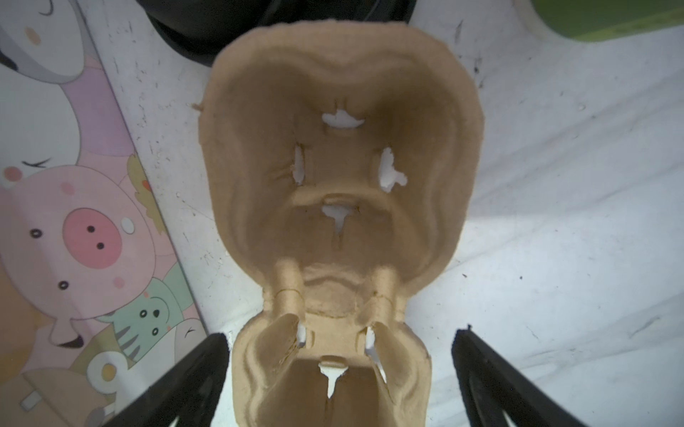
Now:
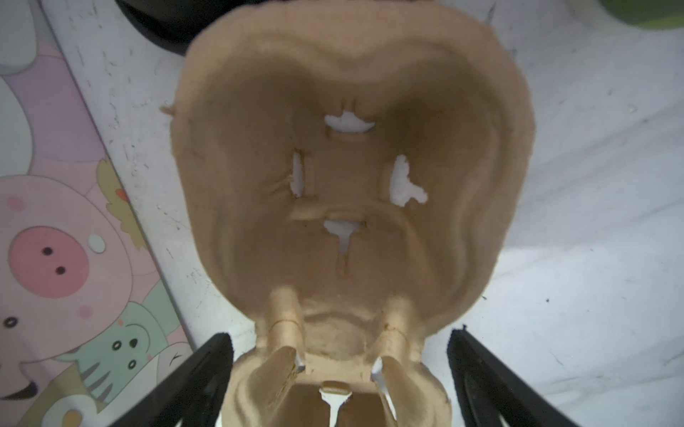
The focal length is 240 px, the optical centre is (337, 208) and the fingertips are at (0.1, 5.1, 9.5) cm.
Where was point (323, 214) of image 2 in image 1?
[321, 199]
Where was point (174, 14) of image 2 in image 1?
[200, 31]
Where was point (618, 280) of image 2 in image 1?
[582, 258]
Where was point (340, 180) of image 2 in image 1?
[335, 169]
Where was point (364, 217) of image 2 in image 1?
[357, 202]
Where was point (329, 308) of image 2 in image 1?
[325, 273]
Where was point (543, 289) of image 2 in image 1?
[516, 267]
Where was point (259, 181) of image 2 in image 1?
[267, 167]
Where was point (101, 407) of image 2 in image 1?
[131, 364]
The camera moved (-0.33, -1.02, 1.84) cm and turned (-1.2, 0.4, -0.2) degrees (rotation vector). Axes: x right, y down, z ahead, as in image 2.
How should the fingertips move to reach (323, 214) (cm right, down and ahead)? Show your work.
In image 1: (321, 199)
Lens distortion: small
With the camera's turn undone = (321, 199) rotated by (1.2, -0.4, 0.2) degrees = (319, 194)
Disparity in y = 194 - 214 = -20 px
Pixels from centre = 194 - 208 = -14 px
Depth = (focal length * move down - pixels from centre * move ahead) / disparity = (240 * (-1.02) - (-14) * 1.84) / (-20) = (-244.8 - (-25.76)) / (-20) = -219.04 / (-20) = 11.0 cm
Right of the camera = (x - centre x) * depth / focal length = (323 - 337) * 11.0 / 240 = -0.6 cm
Down from the camera = (y - centre y) * depth / focal length = (214 - 208) * 11.0 / 240 = 0.3 cm
Offset = (right, down, depth) - fingertips = (-0.6, 0.3, 11.0) - (0.1, 5.1, 9.5) = (-0.7, -4.8, 1.5) cm
Between the fingers? no
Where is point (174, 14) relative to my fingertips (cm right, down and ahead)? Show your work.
In image 1: (200, 31)
Lens distortion: small
With the camera's turn undone = (200, 31) rotated by (1.2, -0.4, 0.2) degrees = (196, 22)
Disparity in x = 196 - 174 = 22 px
Pixels from centre = 196 - 337 = -141 px
Depth = (focal length * move right - pixels from centre * move ahead) / disparity = (240 * (-0.33) - (-141) * 1.84) / 22 = (-79.2 - (-259.44)) / 22 = 180.24 / 22 = 8.2 cm
Right of the camera: about -5.6 cm
Down from the camera: about -6.2 cm
Offset = (right, down, depth) - fingertips = (-5.6, -6.2, 8.2) - (0.1, 5.1, 9.5) = (-5.7, -11.3, -1.3) cm
Between the fingers? no
